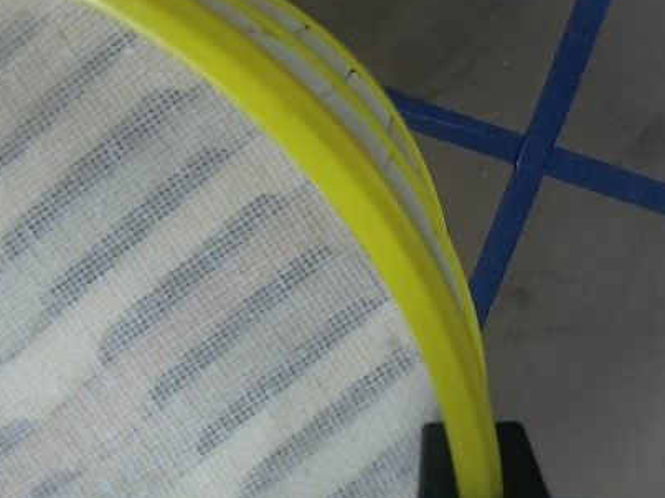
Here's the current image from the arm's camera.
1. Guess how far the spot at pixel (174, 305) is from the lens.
Its depth is about 16.3 cm.
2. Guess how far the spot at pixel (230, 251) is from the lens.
Its depth is about 15.8 cm.
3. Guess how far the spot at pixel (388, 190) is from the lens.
Its depth is about 11.6 cm.
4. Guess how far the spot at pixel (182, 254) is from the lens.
Its depth is about 16.0 cm.
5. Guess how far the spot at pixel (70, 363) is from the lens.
Its depth is about 16.9 cm.
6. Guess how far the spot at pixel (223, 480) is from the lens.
Its depth is about 17.0 cm.
